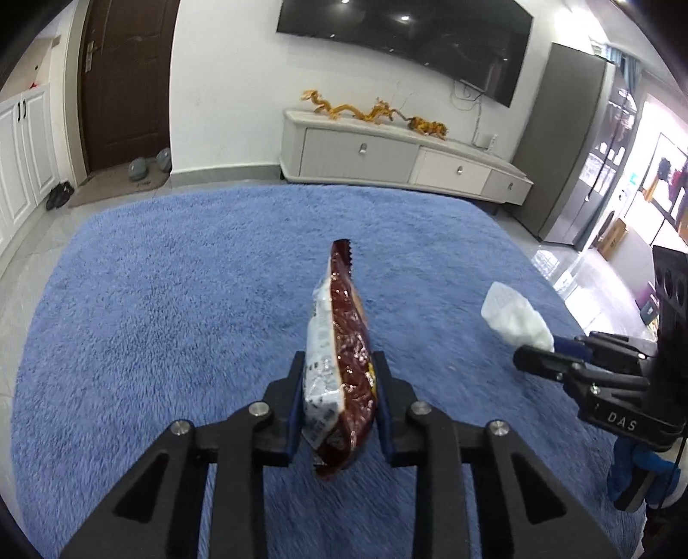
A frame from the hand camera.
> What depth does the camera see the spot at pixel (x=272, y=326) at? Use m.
About 0.160m from the camera.
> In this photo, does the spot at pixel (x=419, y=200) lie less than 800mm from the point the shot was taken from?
Yes.
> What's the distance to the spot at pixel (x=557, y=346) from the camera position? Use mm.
I'd estimate 146mm.
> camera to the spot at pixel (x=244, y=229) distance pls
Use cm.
The camera is 22.2cm from the spot at pixel (x=244, y=229).
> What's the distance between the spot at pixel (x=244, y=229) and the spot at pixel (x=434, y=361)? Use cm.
roughly 18.9cm
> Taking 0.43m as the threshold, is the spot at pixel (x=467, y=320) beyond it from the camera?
No.
